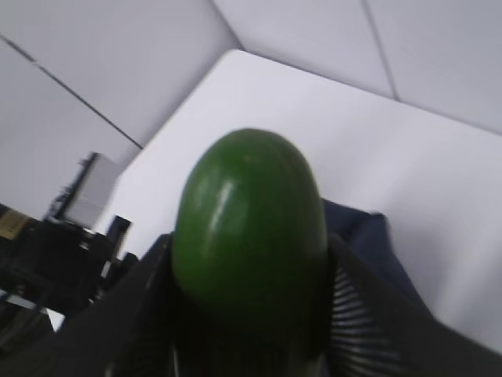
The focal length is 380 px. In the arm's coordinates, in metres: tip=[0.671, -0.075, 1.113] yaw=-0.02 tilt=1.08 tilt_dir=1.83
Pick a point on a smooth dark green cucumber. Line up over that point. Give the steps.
Smooth dark green cucumber: at (249, 228)
Going straight down, the gripper lands at: (249, 255)
Gap right in the image ≈ 0.016 m
Gap up in the image ≈ -0.009 m (measured parallel to the ground, though from here the point appears above the landing spot)
Image right, in the arm's axes = (cos(yaw), sin(yaw)) = (cos(-0.02), sin(-0.02)) = (1.000, -0.020)
Image up, in the arm's axes = (-sin(yaw), cos(yaw)) = (0.020, 1.000)
Move = gap right × image right + gap up × image up = 0.016 × (1.000, -0.020) + (-0.009) × (0.020, 1.000) = (0.016, -0.009) m
Target = tip + move = (0.671, -0.075) + (0.016, -0.009) = (0.687, -0.084) m
Length of the move = √(0.016² + (-0.009)²) = 0.018 m
Already lined up (within 0.02 m)? 0.018 < 0.02, so yes
